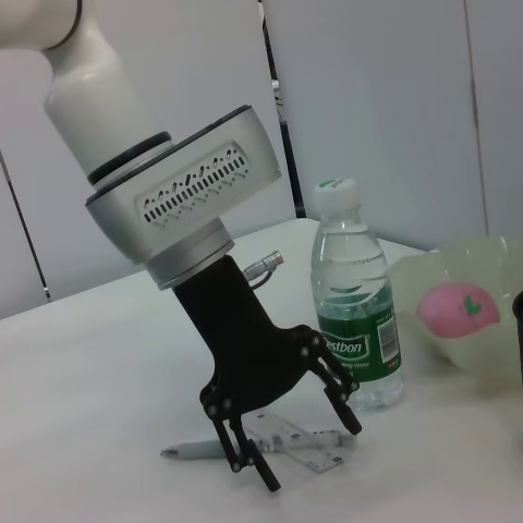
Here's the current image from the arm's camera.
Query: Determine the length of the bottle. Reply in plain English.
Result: around 181 mm
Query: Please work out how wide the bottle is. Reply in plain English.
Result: My estimate is 56 mm.
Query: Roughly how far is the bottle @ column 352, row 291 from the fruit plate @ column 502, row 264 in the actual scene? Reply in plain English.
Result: Close to 239 mm.
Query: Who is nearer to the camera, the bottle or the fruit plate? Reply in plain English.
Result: The bottle, it seems.
